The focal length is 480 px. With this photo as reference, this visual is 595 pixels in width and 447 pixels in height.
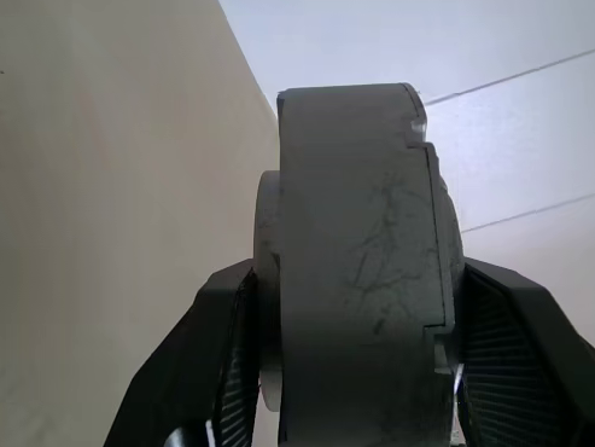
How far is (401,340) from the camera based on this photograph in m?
0.074

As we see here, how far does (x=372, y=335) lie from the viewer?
0.074 m

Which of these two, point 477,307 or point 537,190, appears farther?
point 537,190

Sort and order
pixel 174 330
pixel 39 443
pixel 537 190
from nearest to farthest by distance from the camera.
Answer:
pixel 174 330, pixel 39 443, pixel 537 190

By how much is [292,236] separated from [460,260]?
0.100ft

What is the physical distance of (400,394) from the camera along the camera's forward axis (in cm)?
7.5

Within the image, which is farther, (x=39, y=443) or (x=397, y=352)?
(x=39, y=443)

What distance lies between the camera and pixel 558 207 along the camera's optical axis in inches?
35.70

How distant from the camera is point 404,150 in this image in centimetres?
8.7

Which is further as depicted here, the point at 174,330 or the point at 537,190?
the point at 537,190

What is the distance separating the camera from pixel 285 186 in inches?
3.27

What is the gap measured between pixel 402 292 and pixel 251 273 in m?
0.028

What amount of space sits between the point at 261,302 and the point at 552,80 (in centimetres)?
85.7

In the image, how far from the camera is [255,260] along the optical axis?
3.51 inches

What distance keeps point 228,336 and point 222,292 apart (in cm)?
1.0

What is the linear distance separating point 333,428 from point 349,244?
1.20 inches

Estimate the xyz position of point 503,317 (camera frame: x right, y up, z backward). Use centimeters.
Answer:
(3.1, -1.4, -7.1)

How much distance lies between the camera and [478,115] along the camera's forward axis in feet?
2.711

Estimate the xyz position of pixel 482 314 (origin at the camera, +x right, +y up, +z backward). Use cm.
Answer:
(3.0, -1.5, -7.7)

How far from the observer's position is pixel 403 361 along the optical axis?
0.074 metres

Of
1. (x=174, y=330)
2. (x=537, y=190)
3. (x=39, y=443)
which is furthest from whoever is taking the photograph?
(x=537, y=190)

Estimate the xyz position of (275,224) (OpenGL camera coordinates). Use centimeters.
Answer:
(-0.4, 0.0, -8.7)
